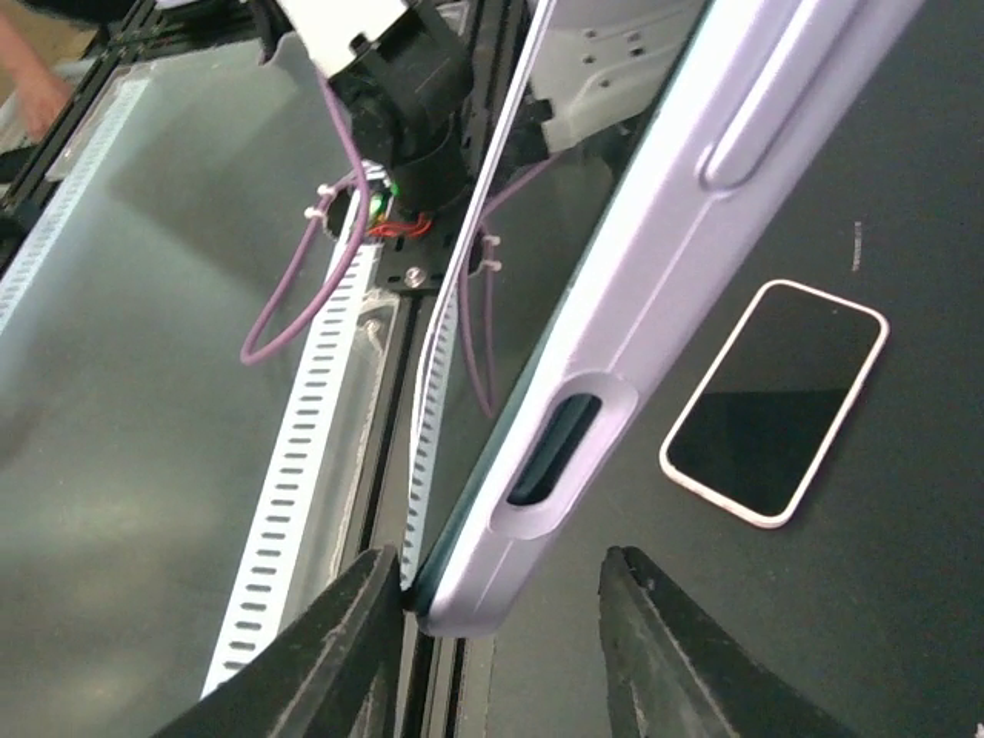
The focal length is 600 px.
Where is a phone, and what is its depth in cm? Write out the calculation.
Location: (754, 434)
Endpoints: (714, 363), (836, 430)
Span in pixels = √((836 - 714)² + (430 - 363)²) = 139 px
Physical span ≈ 7.5 cm
Distance = focal length × physical span / span in pixels = 600 × 7.5 / 139 = 32.4 cm
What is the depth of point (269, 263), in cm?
51.5
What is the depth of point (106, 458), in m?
0.45
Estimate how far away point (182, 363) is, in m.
0.48
